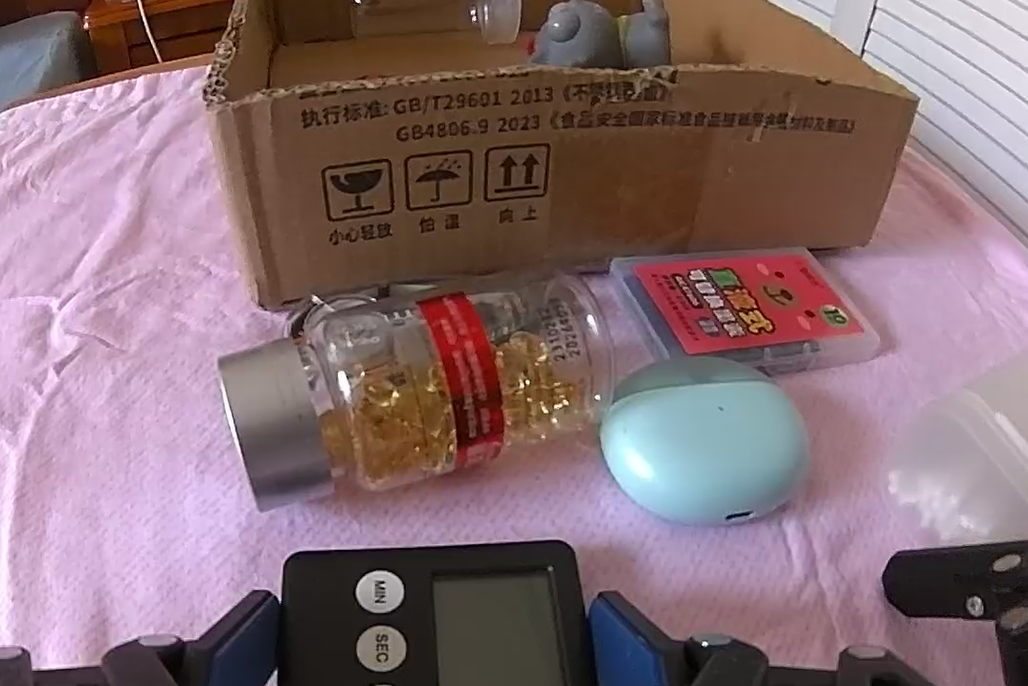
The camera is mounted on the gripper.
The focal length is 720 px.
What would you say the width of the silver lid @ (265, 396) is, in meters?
0.019 meters

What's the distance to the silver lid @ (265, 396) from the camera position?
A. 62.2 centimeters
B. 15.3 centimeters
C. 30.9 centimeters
B.

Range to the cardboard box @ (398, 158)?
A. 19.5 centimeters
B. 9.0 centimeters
A.

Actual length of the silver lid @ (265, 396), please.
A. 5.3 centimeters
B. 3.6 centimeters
B.

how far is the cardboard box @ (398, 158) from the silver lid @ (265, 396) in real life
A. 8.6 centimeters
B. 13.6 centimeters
A.

